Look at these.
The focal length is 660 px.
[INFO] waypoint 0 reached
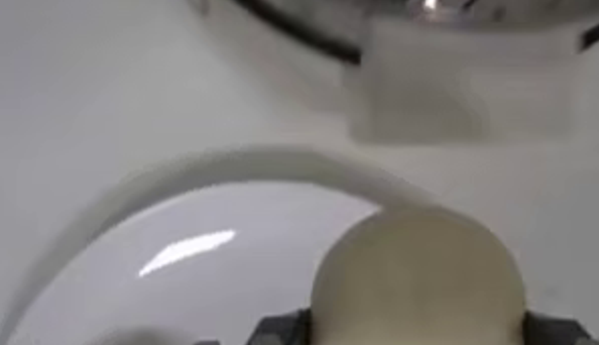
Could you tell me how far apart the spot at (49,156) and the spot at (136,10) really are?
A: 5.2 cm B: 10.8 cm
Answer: B
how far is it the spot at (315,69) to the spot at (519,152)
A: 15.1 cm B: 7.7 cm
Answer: A
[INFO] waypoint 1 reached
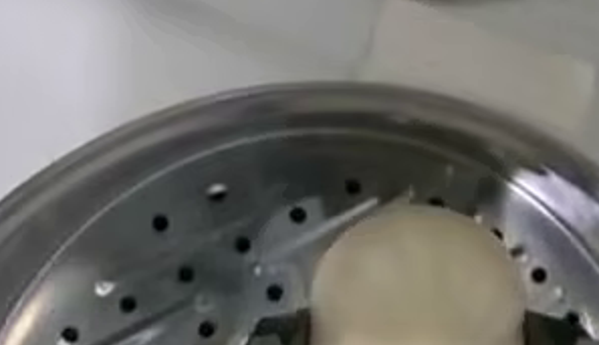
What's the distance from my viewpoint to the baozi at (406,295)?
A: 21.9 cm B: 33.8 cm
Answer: A
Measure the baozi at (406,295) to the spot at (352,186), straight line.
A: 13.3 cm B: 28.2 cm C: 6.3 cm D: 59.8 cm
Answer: C
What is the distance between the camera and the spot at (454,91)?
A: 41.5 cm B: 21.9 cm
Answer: A
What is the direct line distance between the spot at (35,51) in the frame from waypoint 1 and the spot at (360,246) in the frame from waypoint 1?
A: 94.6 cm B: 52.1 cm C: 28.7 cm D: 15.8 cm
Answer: C
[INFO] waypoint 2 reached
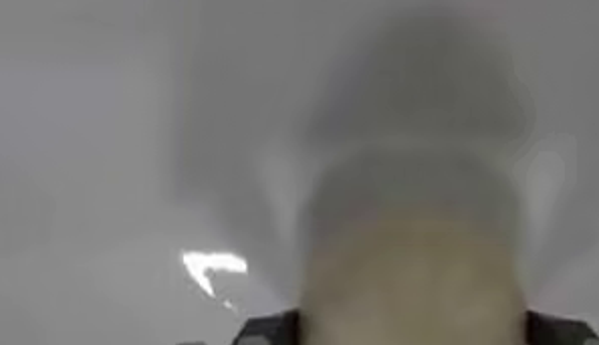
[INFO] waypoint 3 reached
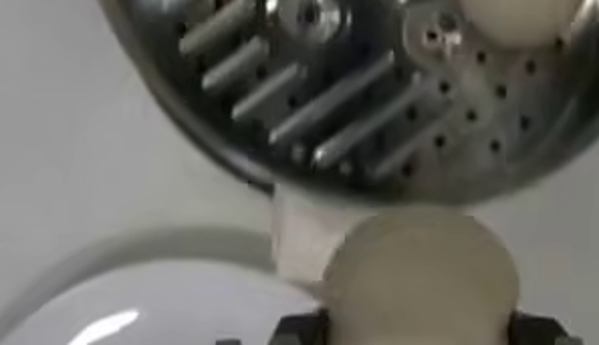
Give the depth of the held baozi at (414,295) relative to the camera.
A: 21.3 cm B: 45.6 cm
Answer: A
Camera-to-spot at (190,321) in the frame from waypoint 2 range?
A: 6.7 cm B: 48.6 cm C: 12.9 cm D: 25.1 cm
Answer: D
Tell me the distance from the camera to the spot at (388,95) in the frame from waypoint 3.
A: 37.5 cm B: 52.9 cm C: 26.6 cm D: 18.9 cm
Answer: A
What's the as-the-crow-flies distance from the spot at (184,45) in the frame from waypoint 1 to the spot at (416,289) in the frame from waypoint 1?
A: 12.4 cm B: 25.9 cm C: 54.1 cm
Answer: B
